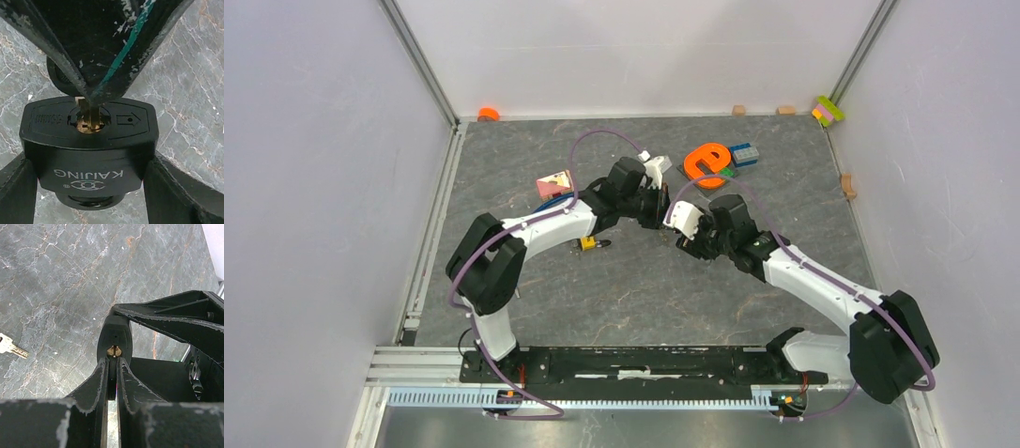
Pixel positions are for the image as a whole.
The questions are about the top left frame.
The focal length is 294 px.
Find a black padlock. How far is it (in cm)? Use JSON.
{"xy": [89, 159], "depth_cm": 12.0}
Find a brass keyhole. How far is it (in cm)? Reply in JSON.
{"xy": [87, 121], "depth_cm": 12.2}
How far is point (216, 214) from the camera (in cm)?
6.7
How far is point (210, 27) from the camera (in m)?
0.263
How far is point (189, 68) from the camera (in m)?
0.260
